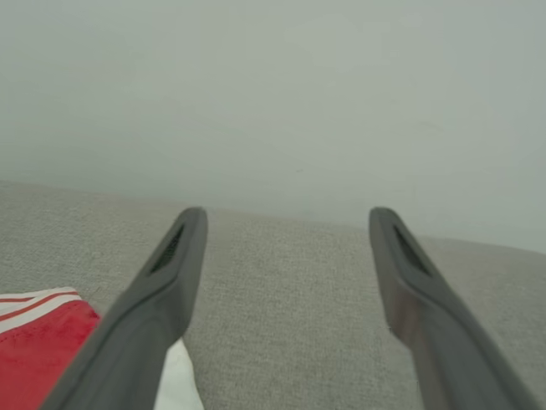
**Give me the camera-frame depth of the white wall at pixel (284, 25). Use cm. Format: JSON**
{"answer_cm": 50.4}

